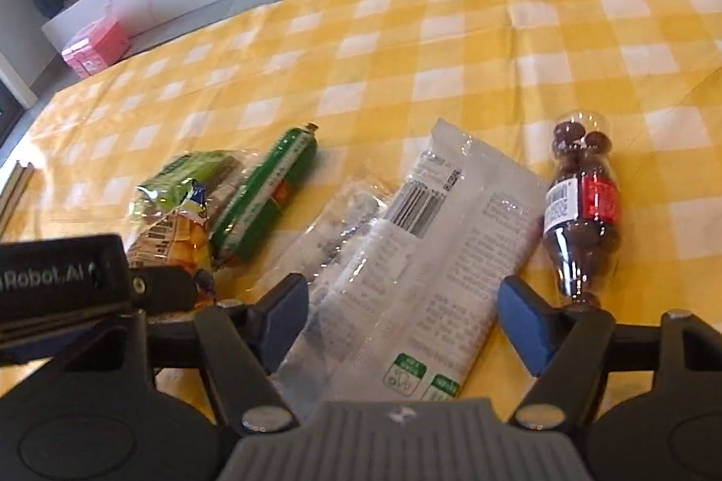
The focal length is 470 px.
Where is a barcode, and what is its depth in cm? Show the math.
Pixel: (417, 204)
Endpoints: (397, 197), (435, 218)
Size in pixels = sqrt((435 - 397)^2 + (218 - 197)^2) = 43 px
Physical size ≈ 1.7 cm
Distance from the camera = focal length * physical size / size in pixels = 470 * 1.7 / 43 = 18.6 cm
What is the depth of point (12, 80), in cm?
178.1
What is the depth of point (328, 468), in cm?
4.8
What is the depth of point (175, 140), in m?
0.319
